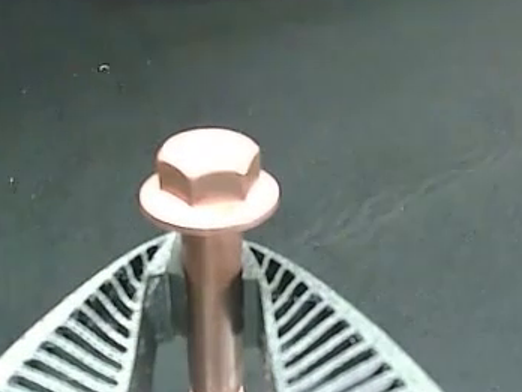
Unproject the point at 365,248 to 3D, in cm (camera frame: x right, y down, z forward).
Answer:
(6.3, 3.1, 41.2)

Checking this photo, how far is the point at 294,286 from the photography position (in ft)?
0.382

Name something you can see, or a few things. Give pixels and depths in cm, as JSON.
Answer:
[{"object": "copper bolt", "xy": [209, 180], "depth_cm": 11.2}]

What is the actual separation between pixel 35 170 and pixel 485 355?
27.3 cm

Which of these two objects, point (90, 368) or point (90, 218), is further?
point (90, 218)

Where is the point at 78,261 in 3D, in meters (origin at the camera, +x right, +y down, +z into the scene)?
(-0.088, 0.032, 0.334)

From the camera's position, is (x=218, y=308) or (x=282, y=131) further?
(x=282, y=131)

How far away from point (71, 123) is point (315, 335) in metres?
0.302

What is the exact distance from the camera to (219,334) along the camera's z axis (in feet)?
0.427

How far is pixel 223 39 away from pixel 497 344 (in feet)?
0.871

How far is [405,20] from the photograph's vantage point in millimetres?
588

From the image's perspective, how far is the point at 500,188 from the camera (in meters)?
0.504

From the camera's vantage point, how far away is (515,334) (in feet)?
1.390

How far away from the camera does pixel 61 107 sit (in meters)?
0.383

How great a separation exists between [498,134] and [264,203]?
471 mm

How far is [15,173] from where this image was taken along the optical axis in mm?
347

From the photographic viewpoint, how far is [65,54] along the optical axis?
406 mm
